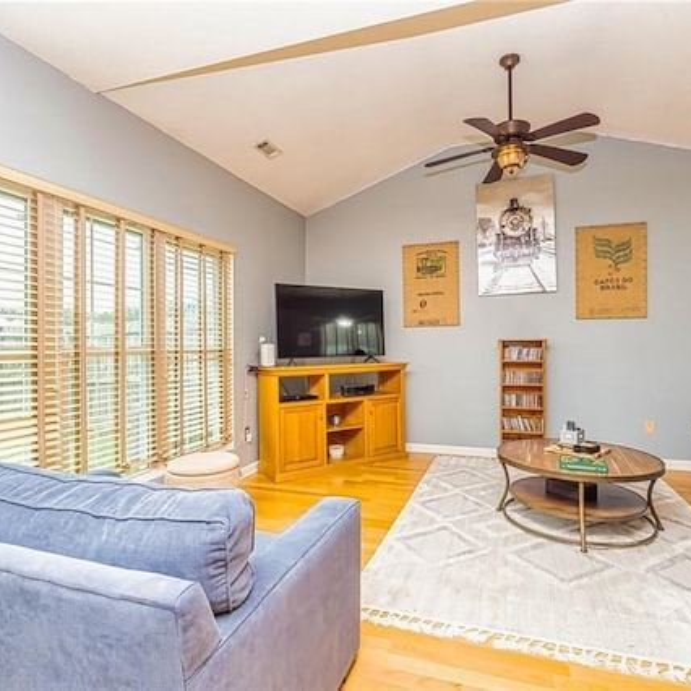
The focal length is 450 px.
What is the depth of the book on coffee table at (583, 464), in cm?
260.1
